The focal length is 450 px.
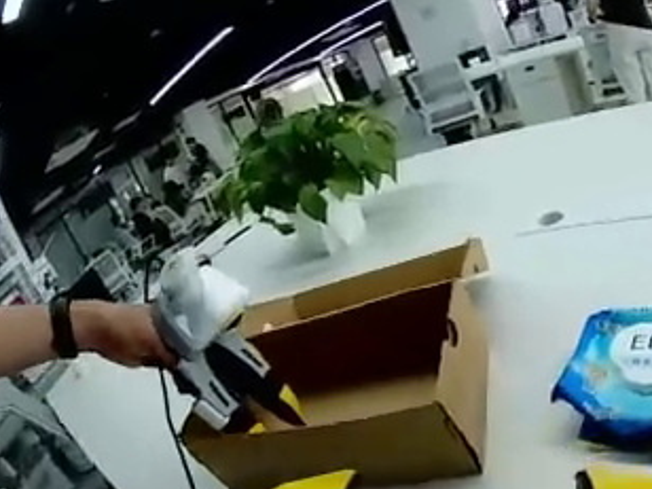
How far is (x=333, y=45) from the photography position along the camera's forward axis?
19.414 ft

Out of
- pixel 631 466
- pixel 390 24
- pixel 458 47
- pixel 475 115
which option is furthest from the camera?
pixel 390 24

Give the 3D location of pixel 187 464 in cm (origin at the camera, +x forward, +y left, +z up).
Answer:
(52.6, 20.4, -27.7)

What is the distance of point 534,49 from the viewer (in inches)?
118.59

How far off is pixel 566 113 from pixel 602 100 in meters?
0.289

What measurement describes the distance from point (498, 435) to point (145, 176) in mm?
6755

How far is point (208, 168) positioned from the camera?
6591mm

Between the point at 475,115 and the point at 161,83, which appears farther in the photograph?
the point at 161,83

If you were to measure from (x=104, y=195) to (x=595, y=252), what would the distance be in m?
6.663

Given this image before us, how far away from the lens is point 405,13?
512.1 cm

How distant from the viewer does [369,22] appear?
5.625 m

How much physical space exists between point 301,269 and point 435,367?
0.532m

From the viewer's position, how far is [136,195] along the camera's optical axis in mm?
6227

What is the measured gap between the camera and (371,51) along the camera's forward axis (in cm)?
575.1

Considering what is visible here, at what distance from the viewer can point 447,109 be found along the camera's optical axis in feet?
10.715

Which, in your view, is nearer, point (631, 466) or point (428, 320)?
point (631, 466)

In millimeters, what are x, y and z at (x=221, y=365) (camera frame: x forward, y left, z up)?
(419, 107, -112)

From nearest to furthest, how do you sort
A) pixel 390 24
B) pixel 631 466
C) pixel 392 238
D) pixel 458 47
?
pixel 631 466
pixel 392 238
pixel 458 47
pixel 390 24

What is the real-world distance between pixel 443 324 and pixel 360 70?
19.806ft

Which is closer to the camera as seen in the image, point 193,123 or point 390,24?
point 390,24

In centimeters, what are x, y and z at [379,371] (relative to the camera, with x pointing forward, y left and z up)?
(48.1, -5.7, -14.1)

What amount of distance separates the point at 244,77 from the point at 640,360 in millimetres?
6878

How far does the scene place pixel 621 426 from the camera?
0.226m
